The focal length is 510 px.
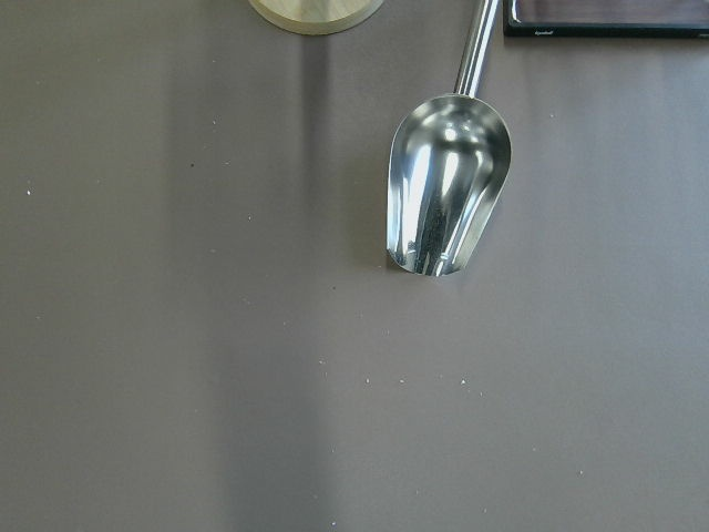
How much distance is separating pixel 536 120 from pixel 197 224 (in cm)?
31.2

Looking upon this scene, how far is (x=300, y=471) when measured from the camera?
1.414ft

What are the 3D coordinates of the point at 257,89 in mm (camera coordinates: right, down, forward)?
(-88, -158, 461)

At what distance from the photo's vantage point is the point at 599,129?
0.448m

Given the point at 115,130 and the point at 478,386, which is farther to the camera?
the point at 115,130

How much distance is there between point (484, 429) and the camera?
42.9 cm

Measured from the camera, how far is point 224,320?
0.444 metres

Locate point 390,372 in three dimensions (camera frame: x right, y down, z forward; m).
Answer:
(0.029, 0.092, 0.436)

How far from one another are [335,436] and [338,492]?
4.6 cm

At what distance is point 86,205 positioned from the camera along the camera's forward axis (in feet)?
1.498

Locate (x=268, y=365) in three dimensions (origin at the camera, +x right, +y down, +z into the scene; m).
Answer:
(-0.075, 0.087, 0.440)

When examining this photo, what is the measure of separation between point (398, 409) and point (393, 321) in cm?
7.4

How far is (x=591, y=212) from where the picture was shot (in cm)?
44.2

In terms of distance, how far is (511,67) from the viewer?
1.494 ft

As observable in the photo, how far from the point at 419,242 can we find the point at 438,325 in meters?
0.073

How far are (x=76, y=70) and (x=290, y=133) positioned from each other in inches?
8.15

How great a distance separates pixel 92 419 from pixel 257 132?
0.943 ft

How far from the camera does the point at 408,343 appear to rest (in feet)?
1.436

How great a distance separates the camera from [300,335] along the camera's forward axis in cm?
44.1
